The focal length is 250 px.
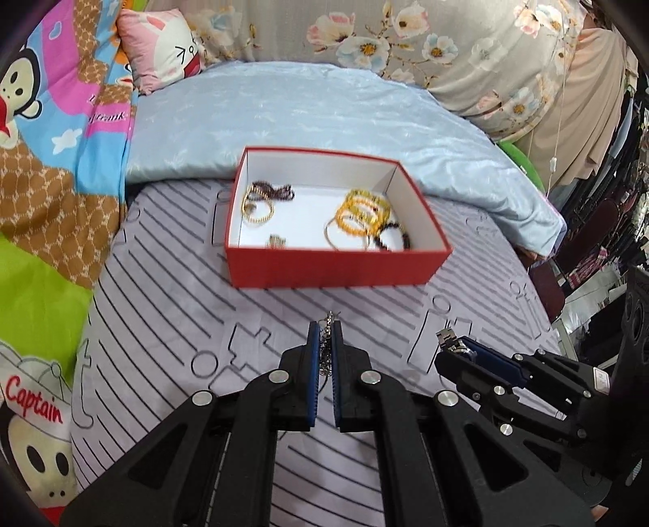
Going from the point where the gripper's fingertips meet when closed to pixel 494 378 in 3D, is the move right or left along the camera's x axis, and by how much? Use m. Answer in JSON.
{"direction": "right", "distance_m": 0.096}

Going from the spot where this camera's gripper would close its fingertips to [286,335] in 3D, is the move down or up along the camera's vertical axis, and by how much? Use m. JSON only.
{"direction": "down", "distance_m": 0.033}

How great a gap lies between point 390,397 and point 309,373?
0.030 metres

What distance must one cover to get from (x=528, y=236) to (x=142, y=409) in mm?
785

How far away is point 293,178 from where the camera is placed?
35.1 cm

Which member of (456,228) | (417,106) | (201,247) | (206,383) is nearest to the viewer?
(206,383)

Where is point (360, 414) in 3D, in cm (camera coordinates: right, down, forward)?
(1.1, 4.7, 6.7)

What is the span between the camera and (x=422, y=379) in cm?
22.0

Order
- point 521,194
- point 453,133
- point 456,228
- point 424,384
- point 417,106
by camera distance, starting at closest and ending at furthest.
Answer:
1. point 424,384
2. point 456,228
3. point 521,194
4. point 453,133
5. point 417,106

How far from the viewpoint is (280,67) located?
742 mm

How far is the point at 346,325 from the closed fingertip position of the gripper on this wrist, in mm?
118

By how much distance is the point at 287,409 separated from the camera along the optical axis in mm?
69

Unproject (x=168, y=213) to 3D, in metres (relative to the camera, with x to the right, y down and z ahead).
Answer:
(-0.211, -0.067, 0.286)

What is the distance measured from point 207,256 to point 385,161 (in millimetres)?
282

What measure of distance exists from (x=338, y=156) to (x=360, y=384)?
0.323 m

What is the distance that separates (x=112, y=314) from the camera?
187 millimetres

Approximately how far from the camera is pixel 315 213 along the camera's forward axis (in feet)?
1.096

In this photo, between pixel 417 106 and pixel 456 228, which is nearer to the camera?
pixel 456 228

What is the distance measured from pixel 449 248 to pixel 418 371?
0.134 metres

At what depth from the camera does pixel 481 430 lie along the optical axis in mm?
49

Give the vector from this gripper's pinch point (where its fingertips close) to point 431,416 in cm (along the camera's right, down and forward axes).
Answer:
(3.4, 1.4, -6.8)

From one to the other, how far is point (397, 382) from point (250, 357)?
16.5 cm

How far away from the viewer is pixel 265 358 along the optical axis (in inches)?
8.21

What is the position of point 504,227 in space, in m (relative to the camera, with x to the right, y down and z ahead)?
(0.436, -0.088, 0.487)

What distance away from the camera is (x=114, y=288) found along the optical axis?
20.4 cm

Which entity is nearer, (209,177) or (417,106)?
(209,177)
